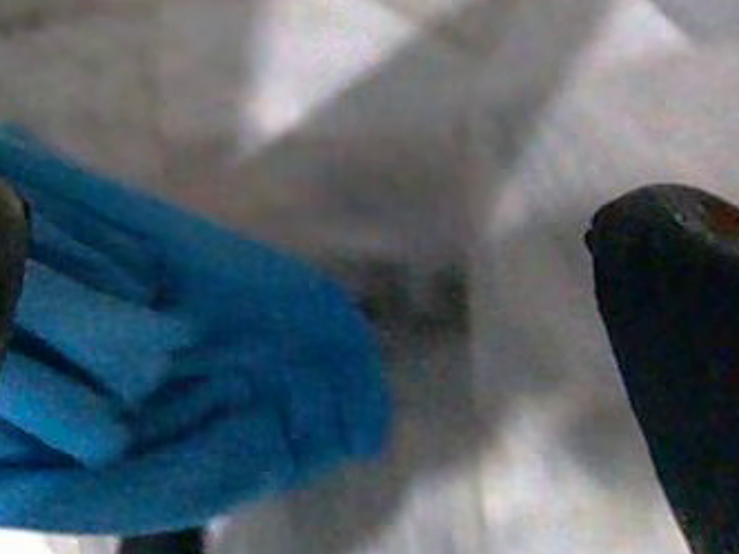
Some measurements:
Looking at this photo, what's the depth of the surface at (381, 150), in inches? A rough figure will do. around 29in
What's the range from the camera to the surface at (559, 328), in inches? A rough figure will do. around 26in
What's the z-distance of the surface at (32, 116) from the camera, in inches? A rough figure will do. around 32in
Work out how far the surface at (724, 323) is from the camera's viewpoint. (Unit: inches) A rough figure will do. around 3in
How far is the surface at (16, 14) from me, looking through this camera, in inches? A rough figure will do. around 34in
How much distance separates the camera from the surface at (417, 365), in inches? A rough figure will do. around 27in
